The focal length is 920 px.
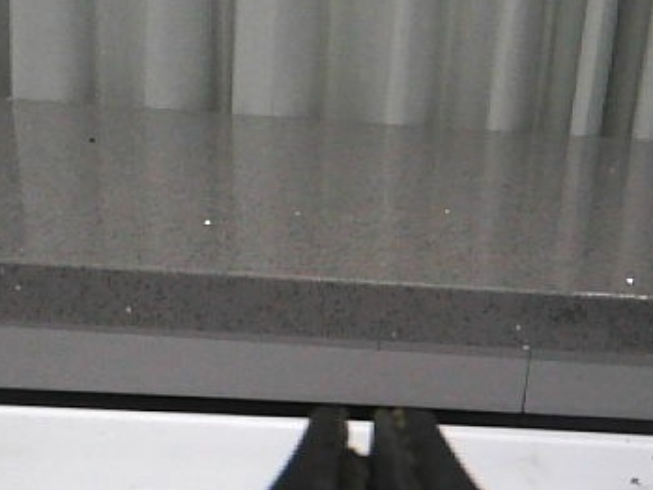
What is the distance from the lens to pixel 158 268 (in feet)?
1.893

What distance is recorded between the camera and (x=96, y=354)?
0.598 m

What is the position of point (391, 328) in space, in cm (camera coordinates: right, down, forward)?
(4.1, 5.3, 57.7)

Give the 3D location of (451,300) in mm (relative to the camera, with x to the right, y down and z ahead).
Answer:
(78, 35, 569)

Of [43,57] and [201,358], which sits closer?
[201,358]

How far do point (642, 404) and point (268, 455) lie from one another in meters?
0.249

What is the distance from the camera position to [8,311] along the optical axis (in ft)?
1.924

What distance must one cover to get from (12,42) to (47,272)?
0.581 meters

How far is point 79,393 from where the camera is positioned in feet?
1.996

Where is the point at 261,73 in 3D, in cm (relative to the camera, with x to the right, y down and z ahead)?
(-7.3, -19.2, 104.0)

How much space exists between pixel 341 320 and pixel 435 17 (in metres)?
0.534

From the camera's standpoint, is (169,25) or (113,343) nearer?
(113,343)

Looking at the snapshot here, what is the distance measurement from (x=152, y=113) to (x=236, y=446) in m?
0.604

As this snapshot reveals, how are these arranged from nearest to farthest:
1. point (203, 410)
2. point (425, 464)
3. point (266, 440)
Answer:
point (425, 464) < point (266, 440) < point (203, 410)

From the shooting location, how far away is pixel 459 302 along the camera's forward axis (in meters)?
0.569

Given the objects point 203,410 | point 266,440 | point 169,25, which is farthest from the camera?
point 169,25

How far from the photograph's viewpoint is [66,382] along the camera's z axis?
0.606 metres

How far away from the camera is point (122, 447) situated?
0.554 metres

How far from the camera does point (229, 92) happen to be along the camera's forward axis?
1.095 metres

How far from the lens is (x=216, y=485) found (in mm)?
517

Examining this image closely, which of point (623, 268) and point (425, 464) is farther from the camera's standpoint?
point (623, 268)

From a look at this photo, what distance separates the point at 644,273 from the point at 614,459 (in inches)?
5.00

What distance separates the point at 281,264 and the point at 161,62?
0.551 m
